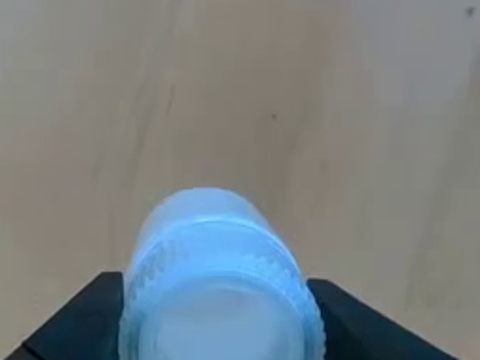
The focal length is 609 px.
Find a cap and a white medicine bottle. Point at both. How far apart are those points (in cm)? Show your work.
Cap: at (220, 263), depth: about 8.4 cm
White medicine bottle: at (224, 332), depth: about 8.5 cm
Gap in the image plane: about 1.0 cm
Depth gap = 8.5 - 8.4 = 0.1 cm
Distance = sqrt(gap in the image plane^2 + depth gap^2) = sqrt(1.0^2 + 0.1^2) = 1.0 cm
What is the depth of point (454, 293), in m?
0.201
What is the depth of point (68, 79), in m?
0.185
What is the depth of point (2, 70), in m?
0.184
